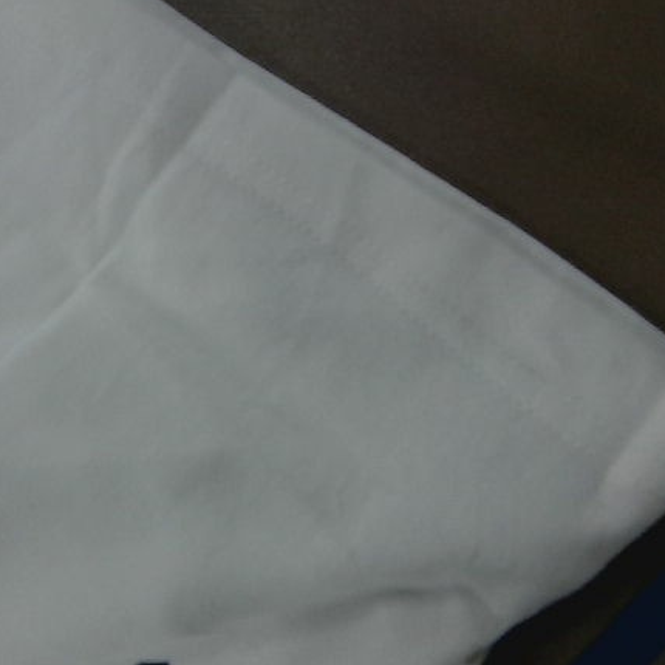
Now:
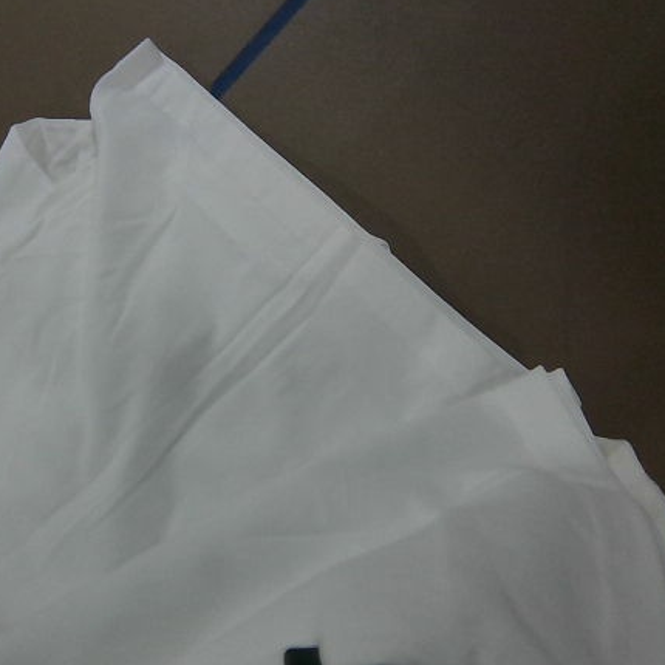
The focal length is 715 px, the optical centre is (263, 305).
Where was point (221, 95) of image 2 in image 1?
out of view
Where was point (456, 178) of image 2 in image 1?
out of view
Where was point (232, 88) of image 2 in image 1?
out of view
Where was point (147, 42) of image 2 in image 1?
out of view
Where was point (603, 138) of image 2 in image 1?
out of view
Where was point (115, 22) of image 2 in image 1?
out of view
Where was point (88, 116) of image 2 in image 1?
out of view
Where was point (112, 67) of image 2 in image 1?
out of view
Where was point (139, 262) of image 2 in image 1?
out of view
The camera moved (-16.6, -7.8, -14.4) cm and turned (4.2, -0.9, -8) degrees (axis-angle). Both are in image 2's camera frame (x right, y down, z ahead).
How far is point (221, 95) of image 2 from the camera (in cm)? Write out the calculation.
Same point in image 1: out of view, so can't triangulate
Estimated depth ~ 39.8 cm
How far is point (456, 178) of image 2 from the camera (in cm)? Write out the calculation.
Same point in image 1: out of view, so can't triangulate
Estimated depth ~ 34.9 cm
